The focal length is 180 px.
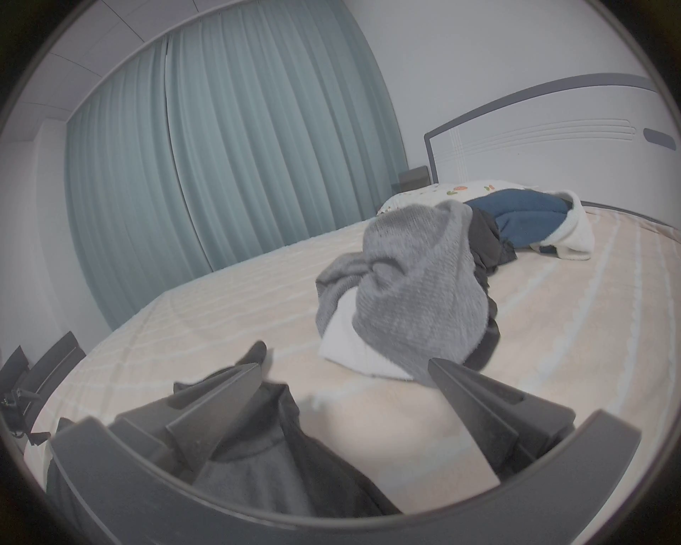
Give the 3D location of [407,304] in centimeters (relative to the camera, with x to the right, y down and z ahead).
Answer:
(4.6, 2.2, 12.0)

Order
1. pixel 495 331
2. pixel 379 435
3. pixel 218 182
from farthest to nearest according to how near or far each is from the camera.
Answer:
1. pixel 218 182
2. pixel 495 331
3. pixel 379 435

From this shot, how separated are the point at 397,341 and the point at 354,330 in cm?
3.7

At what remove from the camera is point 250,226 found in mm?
1183

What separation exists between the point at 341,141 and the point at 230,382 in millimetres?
1529

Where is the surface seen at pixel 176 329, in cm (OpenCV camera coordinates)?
(-39.0, 13.6, 33.7)

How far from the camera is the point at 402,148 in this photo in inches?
49.63

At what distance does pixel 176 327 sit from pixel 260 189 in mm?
1052

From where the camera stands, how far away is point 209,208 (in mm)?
1070

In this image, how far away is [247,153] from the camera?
1.025m

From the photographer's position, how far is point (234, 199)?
3.604ft

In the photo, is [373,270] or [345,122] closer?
[373,270]

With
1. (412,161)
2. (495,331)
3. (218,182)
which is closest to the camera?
(495,331)

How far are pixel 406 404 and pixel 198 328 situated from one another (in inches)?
15.78

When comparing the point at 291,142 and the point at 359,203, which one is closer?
the point at 291,142

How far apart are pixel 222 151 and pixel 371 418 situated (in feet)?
4.930

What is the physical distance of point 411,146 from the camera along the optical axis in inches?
45.89

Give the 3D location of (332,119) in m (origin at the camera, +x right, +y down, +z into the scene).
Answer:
(-0.055, -1.129, 1.121)

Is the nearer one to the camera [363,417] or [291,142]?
[363,417]

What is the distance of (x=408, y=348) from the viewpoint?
115mm

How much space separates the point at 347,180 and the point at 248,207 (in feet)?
2.397

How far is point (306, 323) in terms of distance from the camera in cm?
25.1

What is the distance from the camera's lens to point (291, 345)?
0.699 ft
